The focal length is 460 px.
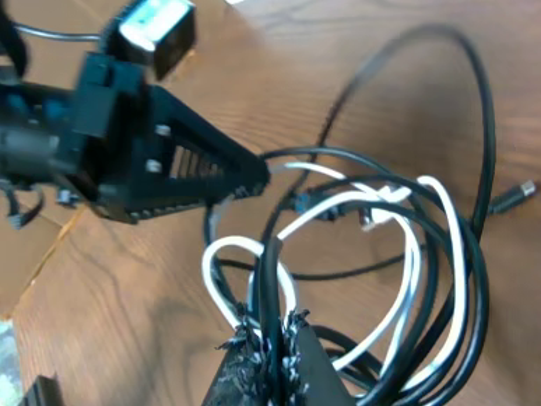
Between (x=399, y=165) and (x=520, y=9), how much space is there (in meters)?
0.16

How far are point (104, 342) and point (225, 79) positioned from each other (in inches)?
17.62

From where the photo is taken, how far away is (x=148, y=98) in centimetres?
23.6

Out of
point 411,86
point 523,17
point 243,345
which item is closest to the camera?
point 243,345

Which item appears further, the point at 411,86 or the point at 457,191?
the point at 411,86

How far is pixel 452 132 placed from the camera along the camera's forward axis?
35.4cm

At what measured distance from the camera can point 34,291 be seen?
0.85 metres

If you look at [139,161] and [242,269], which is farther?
[242,269]

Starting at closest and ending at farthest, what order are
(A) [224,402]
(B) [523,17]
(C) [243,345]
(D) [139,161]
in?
(A) [224,402] < (C) [243,345] < (D) [139,161] < (B) [523,17]

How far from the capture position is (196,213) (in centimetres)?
57.1

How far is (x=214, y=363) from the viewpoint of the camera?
0.40 meters

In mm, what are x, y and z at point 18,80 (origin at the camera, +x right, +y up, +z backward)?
(-135, 65, -238)

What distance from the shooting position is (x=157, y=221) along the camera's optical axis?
64.1 cm

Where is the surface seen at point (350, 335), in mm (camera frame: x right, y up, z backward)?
(55, -92, -318)

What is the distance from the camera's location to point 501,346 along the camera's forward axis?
24.7 cm

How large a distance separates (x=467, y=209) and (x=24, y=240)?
2.741ft

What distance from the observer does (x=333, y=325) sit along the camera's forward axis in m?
0.33

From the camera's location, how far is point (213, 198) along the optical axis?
0.25 metres

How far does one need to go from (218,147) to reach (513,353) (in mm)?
192

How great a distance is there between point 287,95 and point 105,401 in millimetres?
411

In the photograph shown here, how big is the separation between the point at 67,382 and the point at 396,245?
1.520ft

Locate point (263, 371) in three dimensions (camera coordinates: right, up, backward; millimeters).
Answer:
(-1, -29, -78)
